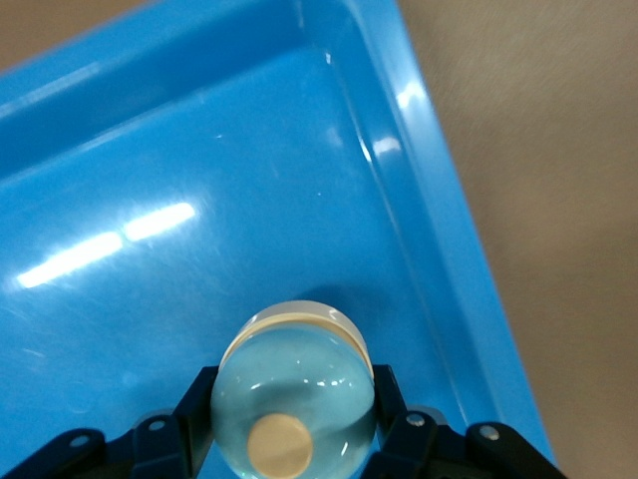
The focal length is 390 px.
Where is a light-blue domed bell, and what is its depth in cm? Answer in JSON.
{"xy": [295, 384], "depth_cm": 12.2}
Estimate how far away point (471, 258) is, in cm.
13.7
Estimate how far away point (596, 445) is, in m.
0.173
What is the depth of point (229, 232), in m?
0.172
